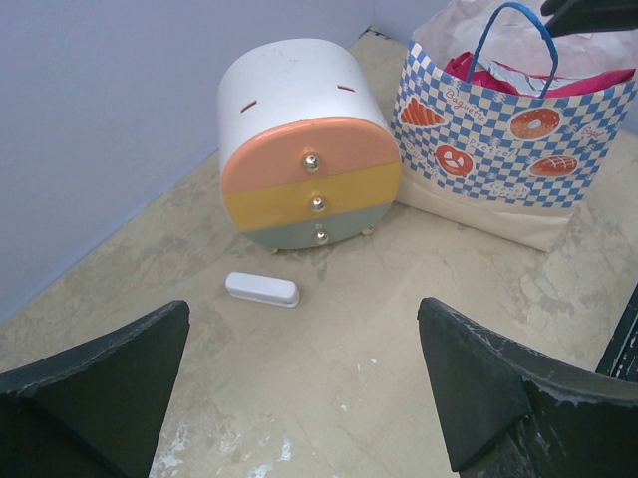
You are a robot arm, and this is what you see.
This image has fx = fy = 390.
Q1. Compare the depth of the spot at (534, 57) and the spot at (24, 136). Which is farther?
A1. The spot at (534, 57)

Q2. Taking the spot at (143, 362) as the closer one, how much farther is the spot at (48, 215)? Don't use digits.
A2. Forty-seven centimetres

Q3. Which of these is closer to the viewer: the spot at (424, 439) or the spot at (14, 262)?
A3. The spot at (424, 439)

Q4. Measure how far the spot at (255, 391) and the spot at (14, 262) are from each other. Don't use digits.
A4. Forty-two centimetres

